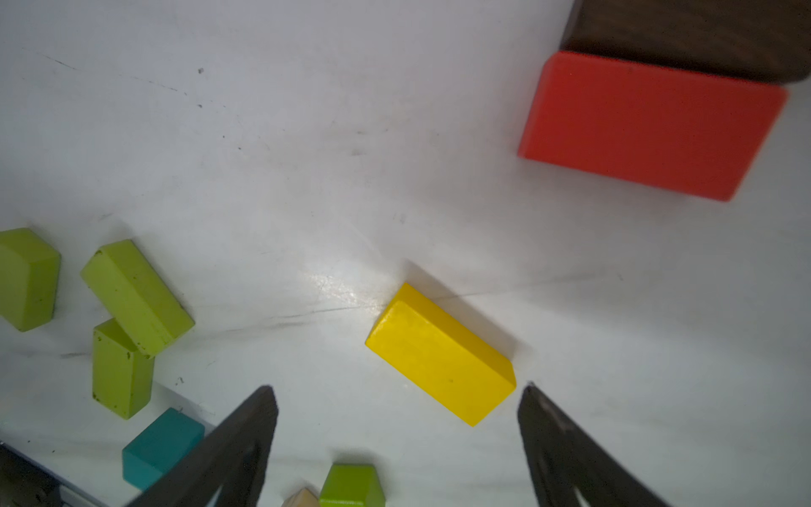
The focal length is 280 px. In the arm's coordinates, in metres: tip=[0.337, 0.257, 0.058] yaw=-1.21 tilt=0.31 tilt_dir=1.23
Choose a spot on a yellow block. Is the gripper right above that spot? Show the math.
Yellow block: at (460, 370)
Spot straight below the gripper: (409, 344)
Error right in the picture ≈ 0.023 m
Error up in the picture ≈ -0.010 m
Picture right, in the arm's axes = (cos(yaw), sin(yaw)) = (cos(-1.21), sin(-1.21)) = (0.353, -0.936)
Picture up, in the arm's axes = (-sin(yaw), cos(yaw)) = (0.936, 0.353)
Move = error right · picture right + error up · picture up = 0.023 · (0.353, -0.936) + (-0.010) · (0.936, 0.353) = (-0.001, -0.025) m
Target = tip + move = (0.337, 0.257) + (-0.001, -0.025) = (0.336, 0.232) m
Distance to move = √((-0.001)² + (-0.025)²) = 0.025 m
Lined up (within 0.02 m)? 0.025 ≥ 0.02, so no
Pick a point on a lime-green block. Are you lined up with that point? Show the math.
Lime-green block: at (119, 275)
Spot straight below the gripper: (409, 344)
Error right in the picture ≈ -0.160 m
Error up in the picture ≈ 0.015 m
Picture right, in the arm's axes = (cos(yaw), sin(yaw)) = (cos(-1.21), sin(-1.21)) = (0.353, -0.936)
Picture up, in the arm's axes = (-sin(yaw), cos(yaw)) = (0.936, 0.353)
Move = error right · picture right + error up · picture up = -0.160 · (0.353, -0.936) + 0.015 · (0.936, 0.353) = (-0.042, 0.155) m
Target = tip + move = (0.337, 0.257) + (-0.042, 0.155) = (0.295, 0.412) m
Distance to move = √((-0.042)² + 0.155²) = 0.161 m
Lined up (within 0.02 m)? 0.161 ≥ 0.02, so no
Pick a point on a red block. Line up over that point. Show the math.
Red block: at (654, 125)
Spot straight below the gripper: (409, 344)
Error right in the picture ≈ 0.072 m
Error up in the picture ≈ 0.082 m
Picture right, in the arm's axes = (cos(yaw), sin(yaw)) = (cos(-1.21), sin(-1.21)) = (0.353, -0.936)
Picture up, in the arm's axes = (-sin(yaw), cos(yaw)) = (0.936, 0.353)
Move = error right · picture right + error up · picture up = 0.072 · (0.353, -0.936) + 0.082 · (0.936, 0.353) = (0.102, -0.038) m
Target = tip + move = (0.337, 0.257) + (0.102, -0.038) = (0.439, 0.219) m
Distance to move = √(0.102² + (-0.038)²) = 0.109 m
Already lined up (within 0.02 m)? 0.109 ≥ 0.02, so no
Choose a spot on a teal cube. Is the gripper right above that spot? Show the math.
Teal cube: at (170, 437)
Spot straight below the gripper: (409, 344)
Error right in the picture ≈ -0.158 m
Error up in the picture ≈ -0.092 m
Picture right, in the arm's axes = (cos(yaw), sin(yaw)) = (cos(-1.21), sin(-1.21)) = (0.353, -0.936)
Picture up, in the arm's axes = (-sin(yaw), cos(yaw)) = (0.936, 0.353)
Move = error right · picture right + error up · picture up = -0.158 · (0.353, -0.936) + (-0.092) · (0.936, 0.353) = (-0.142, 0.115) m
Target = tip + move = (0.337, 0.257) + (-0.142, 0.115) = (0.195, 0.372) m
Distance to move = √((-0.142)² + 0.115²) = 0.183 m
Lined up (within 0.02 m)? 0.183 ≥ 0.02, so no
